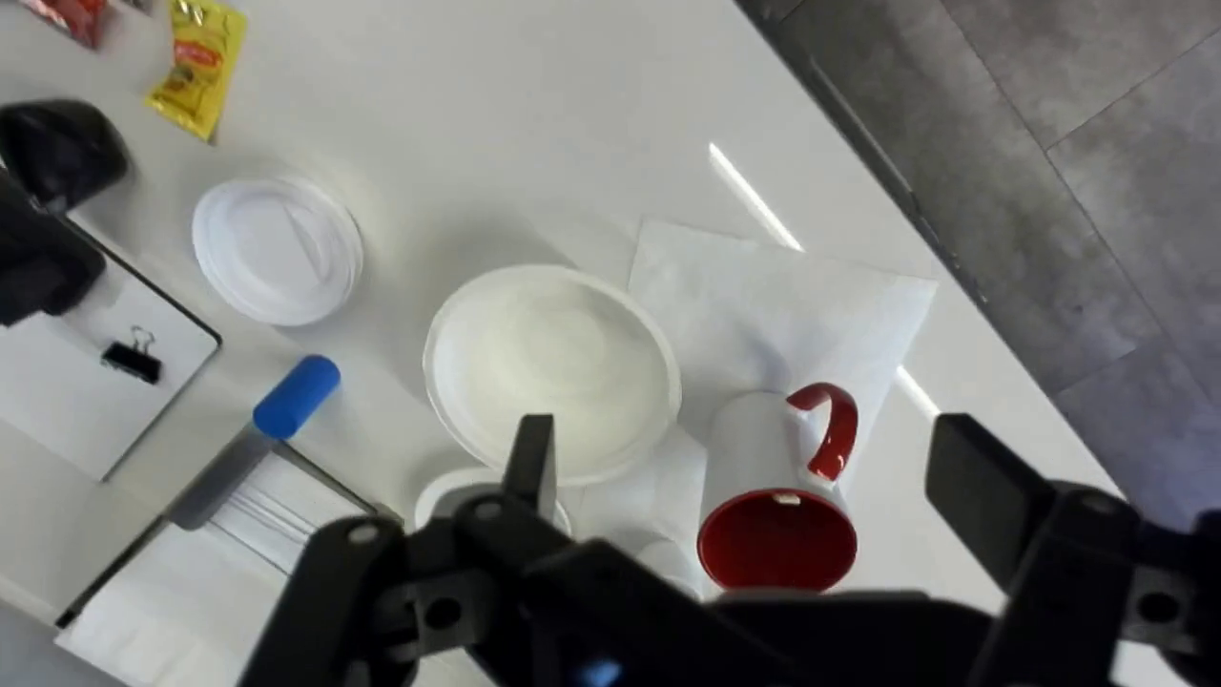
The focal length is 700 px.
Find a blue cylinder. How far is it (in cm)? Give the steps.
Position in the image: (302, 389)
Edges: (263, 434), (330, 359)
Apparent size = sqrt((330 - 263)**2 + (434 - 359)**2) = 101 px
True size ~ 6.8 cm
Depth = focal length * true size / apparent size = 700 * 6.8 / 101 = 47.1 cm
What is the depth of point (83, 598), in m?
0.484
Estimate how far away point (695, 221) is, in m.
0.412
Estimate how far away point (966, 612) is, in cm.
9.4
